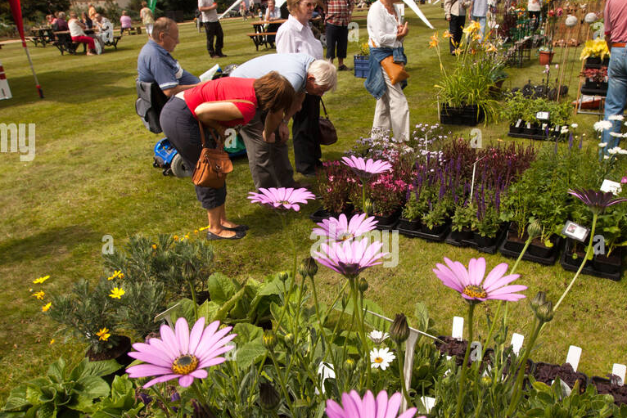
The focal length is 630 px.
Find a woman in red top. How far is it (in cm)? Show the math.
Position in the image: (221, 117)
Opposite edges: (207, 239), (245, 78)
Apparent size = √((245 - 207)² + (239 - 78)²) = 165 px
Actual size ≈ 110.1 cm
Distance from the camera = focal length × actual size / apparent size = 630 × 110.1 / 165 = 420.4 cm
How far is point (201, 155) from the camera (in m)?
4.304
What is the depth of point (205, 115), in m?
4.144
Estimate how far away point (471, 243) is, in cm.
445.9
